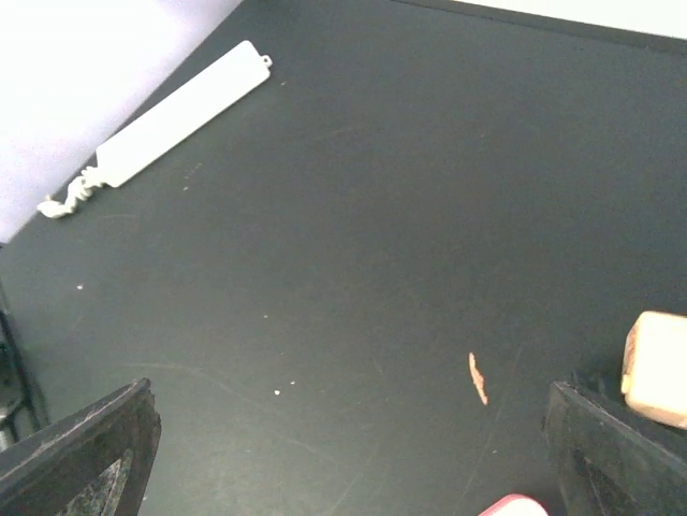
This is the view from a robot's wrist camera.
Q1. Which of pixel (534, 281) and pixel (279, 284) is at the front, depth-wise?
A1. pixel (534, 281)

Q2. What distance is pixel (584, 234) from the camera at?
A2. 0.35 metres

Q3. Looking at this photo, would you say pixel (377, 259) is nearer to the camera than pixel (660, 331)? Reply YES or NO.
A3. NO

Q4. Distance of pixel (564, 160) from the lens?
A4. 0.38 metres

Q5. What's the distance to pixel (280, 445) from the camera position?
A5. 0.37 metres

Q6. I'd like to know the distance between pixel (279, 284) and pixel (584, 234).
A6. 0.29 metres

